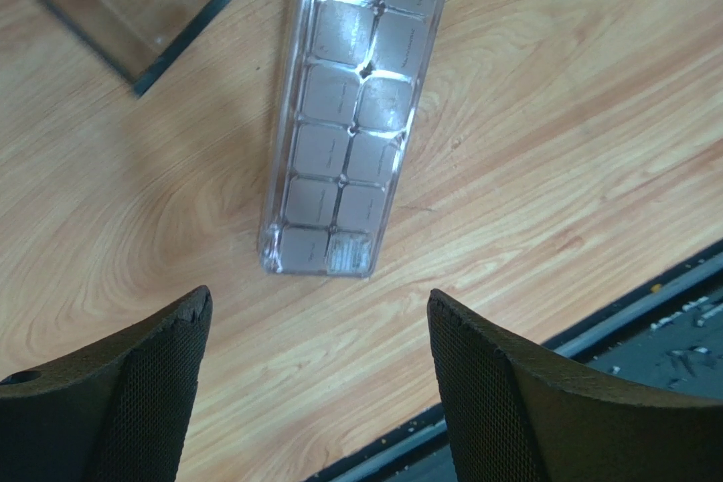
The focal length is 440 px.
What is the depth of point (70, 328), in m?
0.19
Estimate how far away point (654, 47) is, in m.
0.19
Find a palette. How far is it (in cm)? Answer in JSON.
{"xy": [360, 45], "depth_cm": 15.4}
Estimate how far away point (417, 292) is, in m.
0.22
